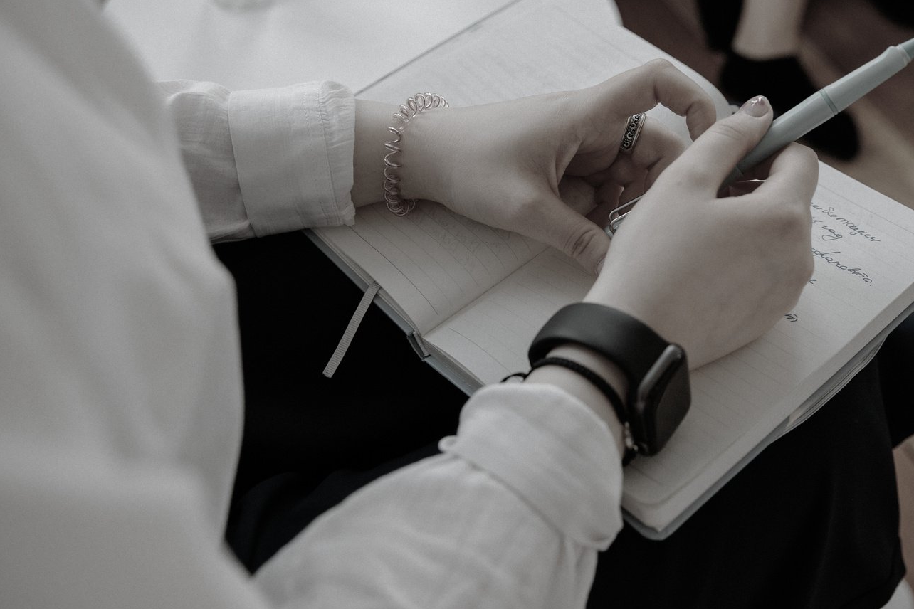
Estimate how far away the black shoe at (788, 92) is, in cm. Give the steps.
Opposite edges: (721, 66), (861, 147)
Actual size across the view ≈ 24.2 cm
Size in pixels = √((861 - 721)² + (147 - 66)²) = 162 px
Focal length ≈ 930 px
Distance = focal length · actual size / size in pixels = 930 · 24.2 / 162 = 138.9 cm
